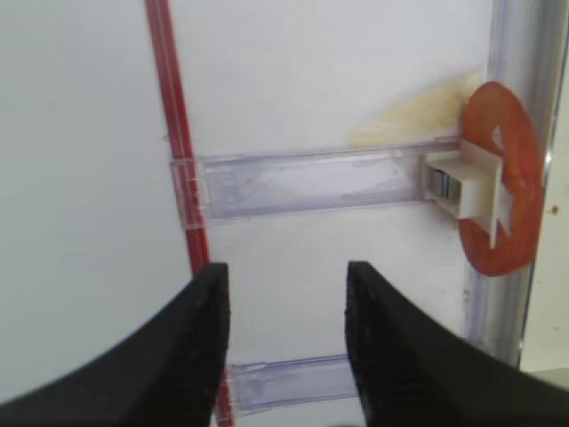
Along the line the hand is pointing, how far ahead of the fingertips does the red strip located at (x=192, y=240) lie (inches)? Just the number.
4.6
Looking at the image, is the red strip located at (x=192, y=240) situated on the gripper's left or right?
left
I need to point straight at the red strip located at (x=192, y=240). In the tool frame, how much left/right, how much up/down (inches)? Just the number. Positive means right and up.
-2.1, -1.8
